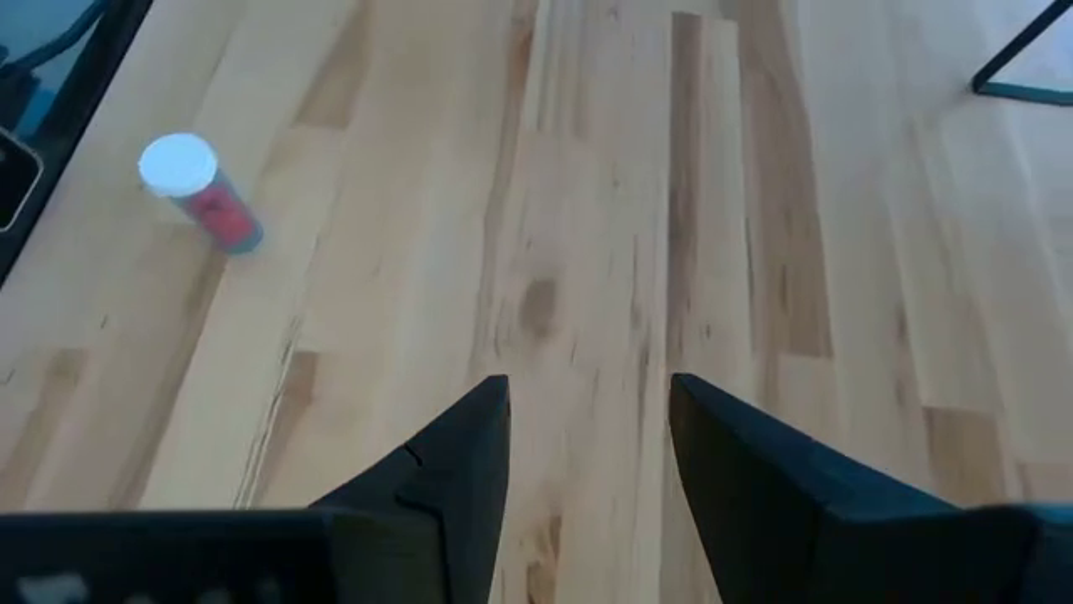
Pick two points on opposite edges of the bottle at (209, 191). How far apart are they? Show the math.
True size ≈ 6.1 cm
Endpoints: (151, 144), (262, 234)
Size in pixels = sqrt((262 - 151)^2 + (234 - 144)^2) = 143 px
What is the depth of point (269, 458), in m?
0.23
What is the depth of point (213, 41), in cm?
31.3
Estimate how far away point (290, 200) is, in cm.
28.0
